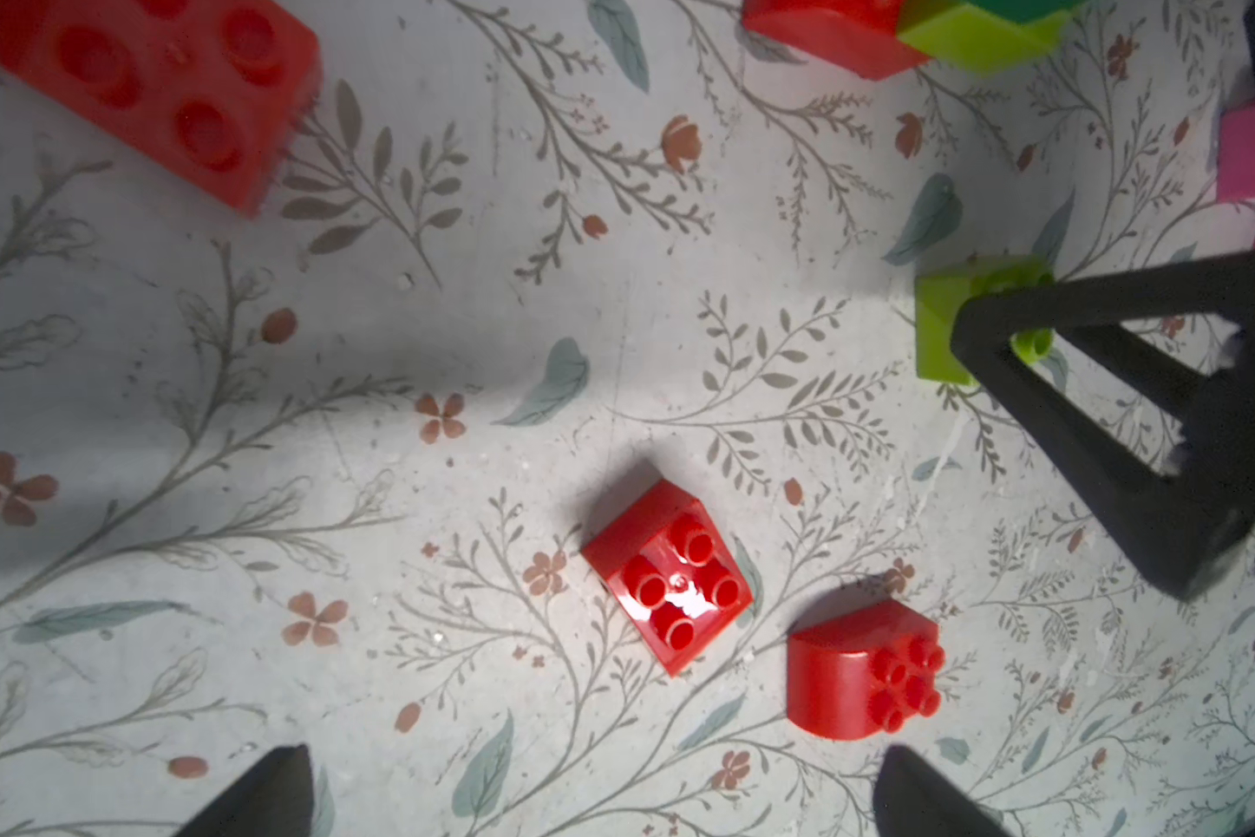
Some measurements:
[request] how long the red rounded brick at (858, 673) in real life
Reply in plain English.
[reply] The overall length of the red rounded brick at (858, 673) works out to 54 millimetres.
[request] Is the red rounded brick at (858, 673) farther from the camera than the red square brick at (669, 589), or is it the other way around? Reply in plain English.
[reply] Between the red rounded brick at (858, 673) and the red square brick at (669, 589), the object deeper in the scene is the red rounded brick.
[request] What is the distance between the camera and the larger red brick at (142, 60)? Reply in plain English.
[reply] Seen from the camera, the larger red brick at (142, 60) lies at a depth of 92 millimetres.
